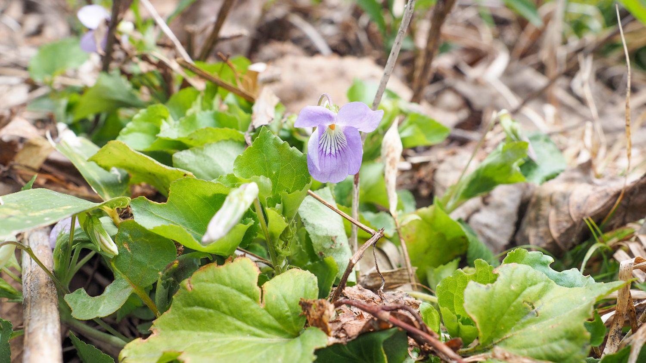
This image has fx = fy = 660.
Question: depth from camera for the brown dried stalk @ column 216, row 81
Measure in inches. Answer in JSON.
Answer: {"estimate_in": 7.7}

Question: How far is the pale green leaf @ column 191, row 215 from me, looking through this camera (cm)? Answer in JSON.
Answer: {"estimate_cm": 14.2}

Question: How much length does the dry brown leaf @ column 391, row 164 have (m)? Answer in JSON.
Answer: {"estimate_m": 0.024}

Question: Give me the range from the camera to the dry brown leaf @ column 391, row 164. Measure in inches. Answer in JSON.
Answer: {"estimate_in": 6.7}

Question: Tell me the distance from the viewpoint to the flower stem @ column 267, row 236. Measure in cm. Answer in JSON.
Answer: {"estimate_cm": 14.0}

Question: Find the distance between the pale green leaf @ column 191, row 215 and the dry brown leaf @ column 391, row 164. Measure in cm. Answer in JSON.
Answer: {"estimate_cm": 5.6}

